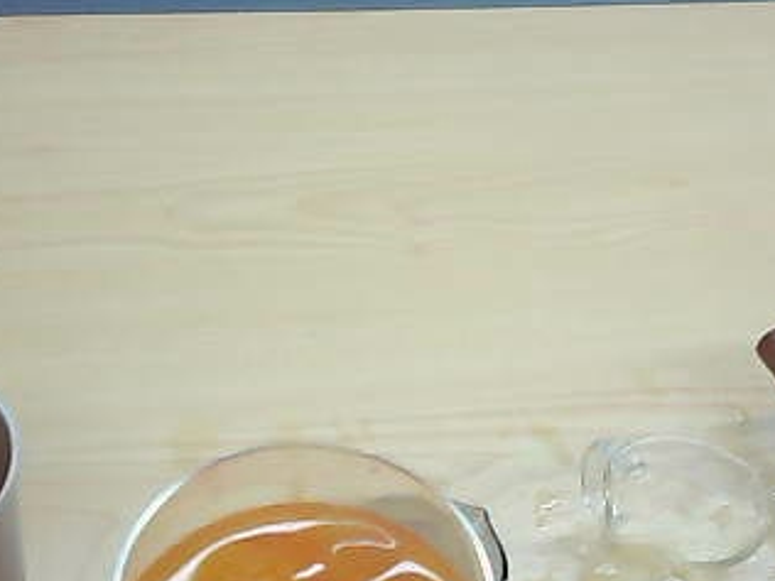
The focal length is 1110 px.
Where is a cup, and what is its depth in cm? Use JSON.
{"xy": [678, 506], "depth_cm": 47.3}
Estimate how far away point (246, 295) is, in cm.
52.4
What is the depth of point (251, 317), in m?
0.516
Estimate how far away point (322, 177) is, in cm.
59.1
